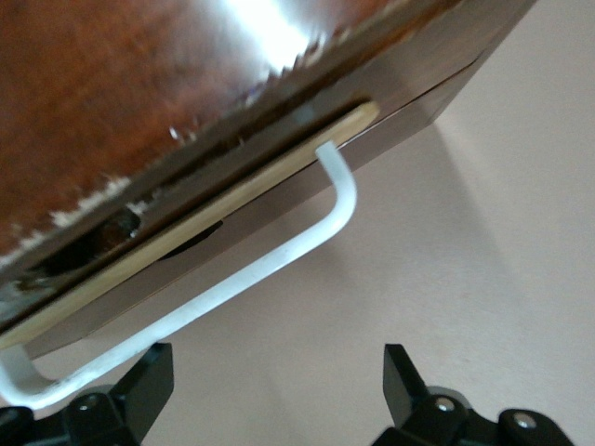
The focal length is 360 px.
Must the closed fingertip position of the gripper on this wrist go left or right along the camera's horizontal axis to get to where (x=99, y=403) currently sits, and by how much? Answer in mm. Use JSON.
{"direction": "left", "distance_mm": 49}

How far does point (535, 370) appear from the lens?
26.7 cm

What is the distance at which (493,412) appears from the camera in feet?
0.89

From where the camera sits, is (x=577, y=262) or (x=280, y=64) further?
(x=577, y=262)

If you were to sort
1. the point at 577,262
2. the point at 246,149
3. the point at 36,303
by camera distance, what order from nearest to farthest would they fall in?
the point at 246,149
the point at 36,303
the point at 577,262

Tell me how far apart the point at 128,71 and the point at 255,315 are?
0.777 ft

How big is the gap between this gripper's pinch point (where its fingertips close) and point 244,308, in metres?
0.14

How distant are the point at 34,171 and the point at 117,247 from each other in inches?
1.64

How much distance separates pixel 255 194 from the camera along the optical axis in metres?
0.15

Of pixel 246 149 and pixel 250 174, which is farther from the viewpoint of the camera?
pixel 250 174

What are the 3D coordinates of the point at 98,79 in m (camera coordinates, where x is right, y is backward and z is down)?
(-0.047, -0.083, -0.034)

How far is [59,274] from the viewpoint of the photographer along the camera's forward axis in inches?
4.46

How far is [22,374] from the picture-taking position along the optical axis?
5.85 inches

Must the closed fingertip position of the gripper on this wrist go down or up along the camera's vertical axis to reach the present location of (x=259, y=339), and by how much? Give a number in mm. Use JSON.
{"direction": "down", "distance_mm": 29}

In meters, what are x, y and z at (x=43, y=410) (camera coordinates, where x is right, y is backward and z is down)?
(-0.204, -0.284, 0.146)

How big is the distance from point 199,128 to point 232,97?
0.034 feet

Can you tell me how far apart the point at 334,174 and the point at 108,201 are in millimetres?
75

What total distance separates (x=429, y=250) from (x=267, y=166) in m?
0.19

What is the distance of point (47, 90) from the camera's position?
8.4 cm

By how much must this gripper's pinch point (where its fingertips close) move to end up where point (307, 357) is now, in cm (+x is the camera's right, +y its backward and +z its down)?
(1.6, -12.3, 4.2)

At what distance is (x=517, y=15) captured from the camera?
12.8cm

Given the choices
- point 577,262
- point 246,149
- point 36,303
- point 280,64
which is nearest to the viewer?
point 280,64

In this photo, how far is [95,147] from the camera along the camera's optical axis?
8.3 cm

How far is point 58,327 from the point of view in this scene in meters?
0.19

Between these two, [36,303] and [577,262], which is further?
[577,262]

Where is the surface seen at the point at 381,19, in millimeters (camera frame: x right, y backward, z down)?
(18, -78, -45)

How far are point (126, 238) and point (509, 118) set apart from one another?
0.28m
